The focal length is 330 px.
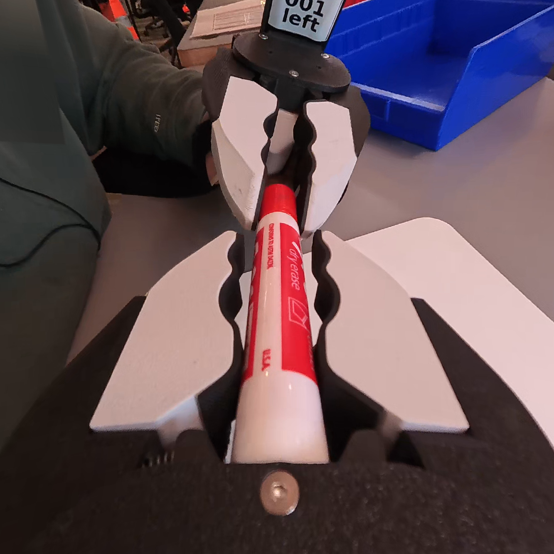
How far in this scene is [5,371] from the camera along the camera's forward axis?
0.667 feet

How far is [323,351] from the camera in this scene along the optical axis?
0.08 metres

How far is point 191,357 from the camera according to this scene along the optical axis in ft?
0.25

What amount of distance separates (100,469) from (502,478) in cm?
6.6

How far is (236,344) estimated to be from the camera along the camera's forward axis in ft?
0.26

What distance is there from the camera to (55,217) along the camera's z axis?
25.9cm

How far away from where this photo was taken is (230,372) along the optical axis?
0.242 feet

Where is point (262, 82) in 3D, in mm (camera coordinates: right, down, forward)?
(-8, -107, 177)

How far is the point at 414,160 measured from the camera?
1.148ft

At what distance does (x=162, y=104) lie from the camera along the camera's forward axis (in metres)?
0.32

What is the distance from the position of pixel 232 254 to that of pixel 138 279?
0.20 metres

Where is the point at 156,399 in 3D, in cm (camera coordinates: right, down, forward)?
(-2.4, 2.4, 6.8)

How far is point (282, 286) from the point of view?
9.2 centimetres

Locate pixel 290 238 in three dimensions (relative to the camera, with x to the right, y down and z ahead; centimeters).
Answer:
(0.5, -1.3, 11.3)

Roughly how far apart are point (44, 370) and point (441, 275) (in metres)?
0.28

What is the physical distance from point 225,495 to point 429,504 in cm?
3.0

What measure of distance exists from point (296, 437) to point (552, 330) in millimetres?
227
